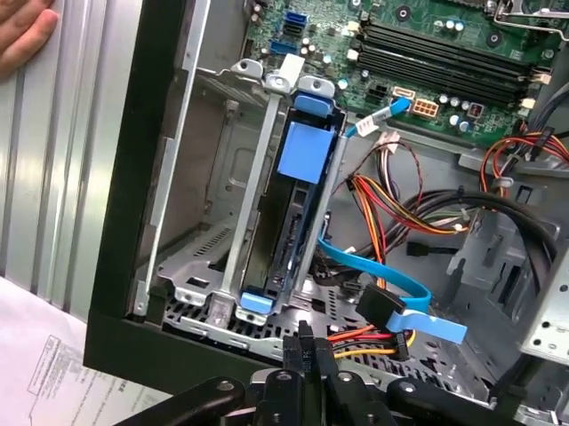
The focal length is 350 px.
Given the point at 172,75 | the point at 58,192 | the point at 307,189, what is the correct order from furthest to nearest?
the point at 58,192, the point at 307,189, the point at 172,75

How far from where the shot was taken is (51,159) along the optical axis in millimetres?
355

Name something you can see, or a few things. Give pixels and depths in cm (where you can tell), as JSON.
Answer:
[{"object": "white printed paper sheet", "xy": [44, 356], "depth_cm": 39.9}, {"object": "flat blue data cable", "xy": [411, 288]}, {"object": "grey metal drive cage", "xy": [200, 257], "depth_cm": 23.5}, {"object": "green motherboard", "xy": [444, 53], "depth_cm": 27.8}, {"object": "disk", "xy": [286, 223], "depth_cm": 18.3}]

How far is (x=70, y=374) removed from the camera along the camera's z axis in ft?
1.315

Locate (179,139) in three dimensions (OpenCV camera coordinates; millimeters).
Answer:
(-50, -37, 167)

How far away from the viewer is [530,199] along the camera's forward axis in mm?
257

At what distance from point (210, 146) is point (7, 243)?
267mm

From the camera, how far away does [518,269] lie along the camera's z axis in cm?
31.3

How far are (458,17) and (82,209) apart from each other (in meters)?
0.390

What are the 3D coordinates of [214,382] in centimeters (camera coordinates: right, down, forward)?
(-2.1, 4.9, 10.4)

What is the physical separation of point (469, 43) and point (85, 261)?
41.9 centimetres

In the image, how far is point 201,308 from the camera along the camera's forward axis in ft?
0.653

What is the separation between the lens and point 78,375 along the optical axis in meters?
0.400

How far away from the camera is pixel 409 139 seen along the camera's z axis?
0.308m

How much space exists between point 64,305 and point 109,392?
0.371 feet

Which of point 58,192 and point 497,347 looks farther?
point 58,192

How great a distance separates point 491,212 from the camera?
0.862 ft

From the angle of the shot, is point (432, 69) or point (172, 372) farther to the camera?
point (432, 69)
